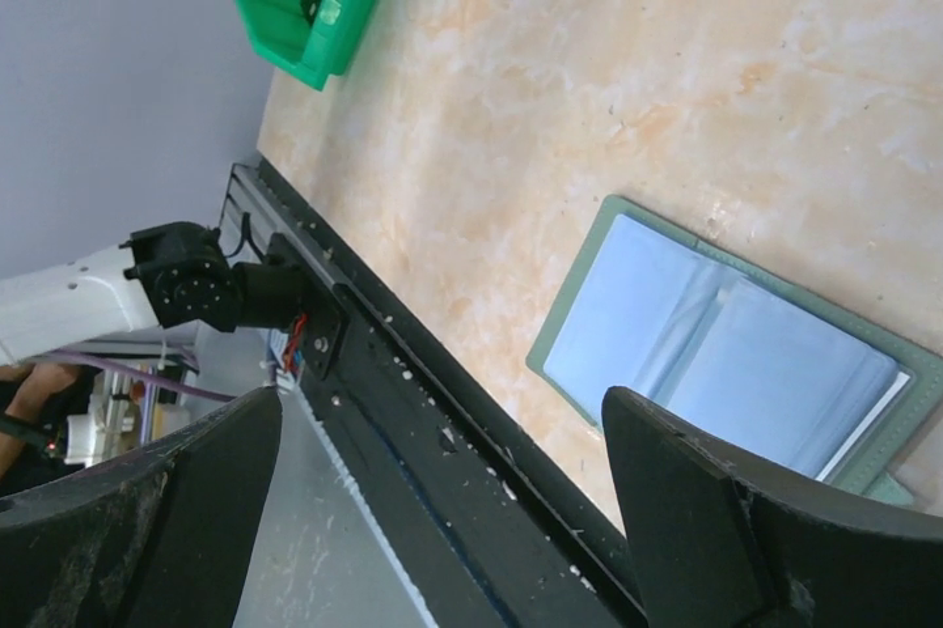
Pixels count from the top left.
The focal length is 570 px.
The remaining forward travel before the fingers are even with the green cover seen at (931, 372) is 2.4 centimeters.
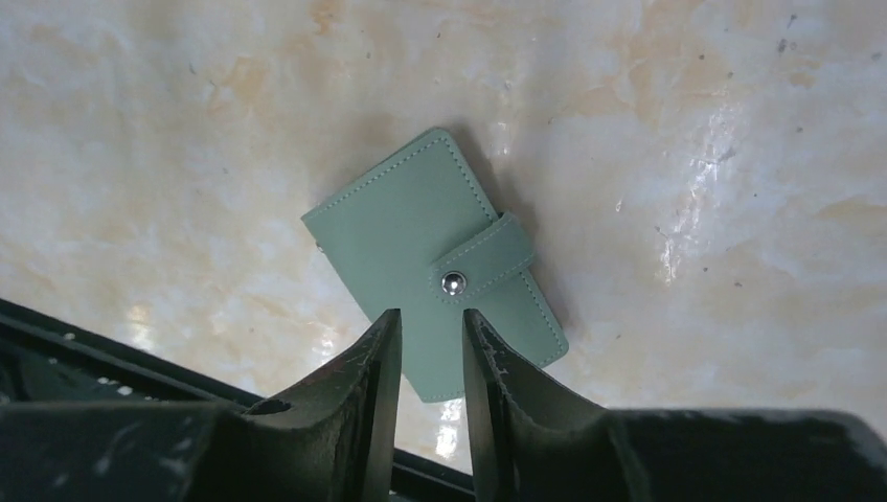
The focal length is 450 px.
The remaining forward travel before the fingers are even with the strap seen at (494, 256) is 2.7 centimeters.
